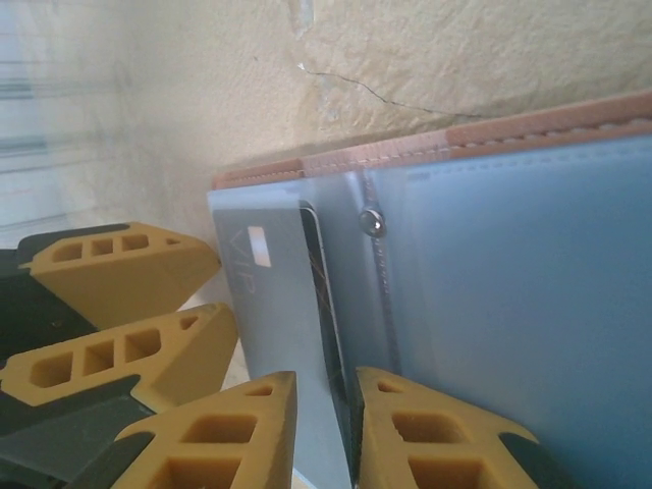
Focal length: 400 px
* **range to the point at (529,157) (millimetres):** 58
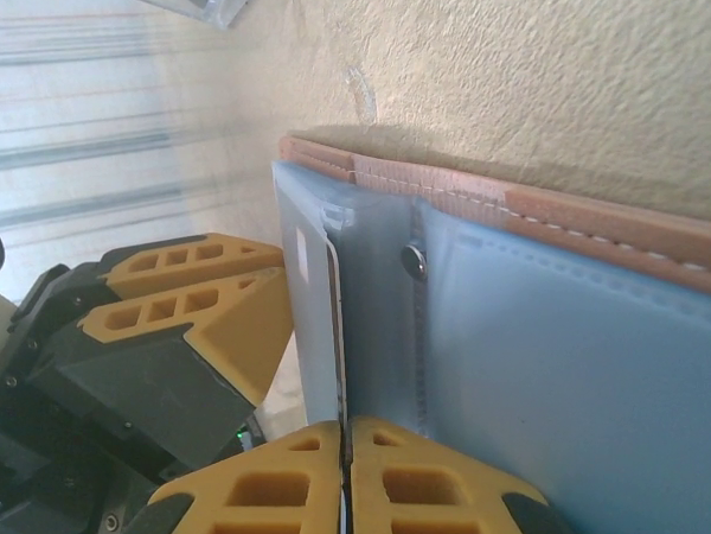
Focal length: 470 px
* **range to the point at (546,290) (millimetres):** 58
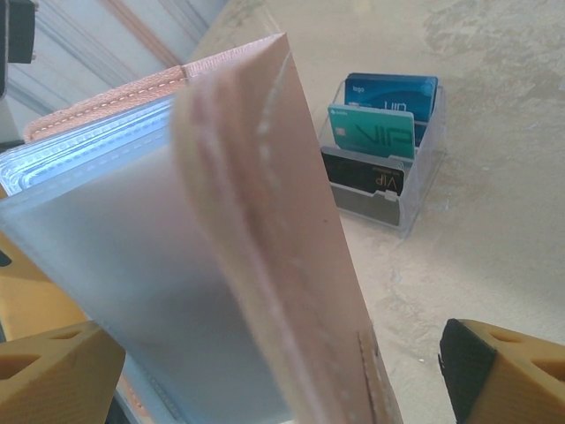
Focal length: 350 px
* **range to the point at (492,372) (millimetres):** 73
